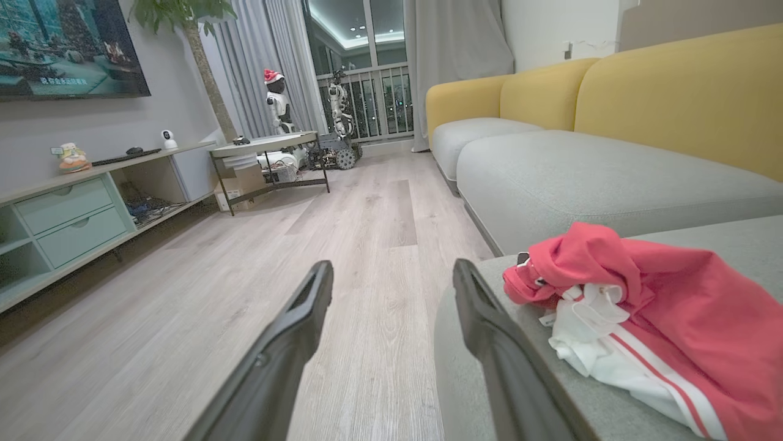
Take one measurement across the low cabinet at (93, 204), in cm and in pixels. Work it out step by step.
Actual size ≈ 37.6 cm
Edge pixels: (76, 172), (116, 245)
Apparent size = √((116 − 76)² + (245 − 172)²) = 83 px
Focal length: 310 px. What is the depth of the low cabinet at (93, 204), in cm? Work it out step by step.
Distance from the camera = focal length × actual size ÷ apparent size = 310 × 37.6 ÷ 83 = 140.4 cm
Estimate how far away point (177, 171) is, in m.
1.923
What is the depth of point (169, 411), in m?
0.724
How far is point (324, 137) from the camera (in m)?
3.249
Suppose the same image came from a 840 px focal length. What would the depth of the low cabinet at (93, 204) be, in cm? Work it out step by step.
Distance from the camera = focal length × actual size ÷ apparent size = 840 × 37.6 ÷ 83 = 380.5 cm
